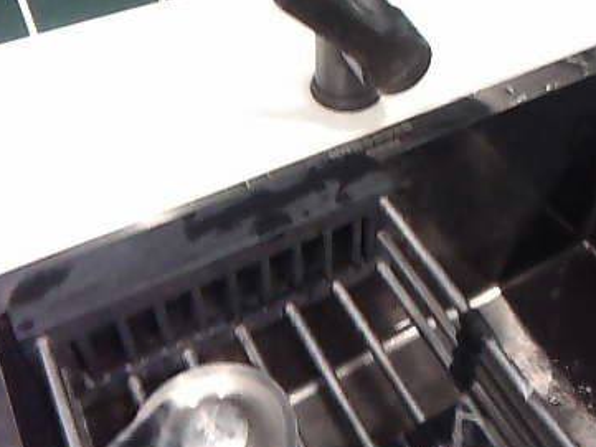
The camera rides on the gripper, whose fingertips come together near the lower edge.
How far does the arm still need to advance before the fingertips are even with the rack bars @ (x=327, y=371) in cm? Number only.
24.0
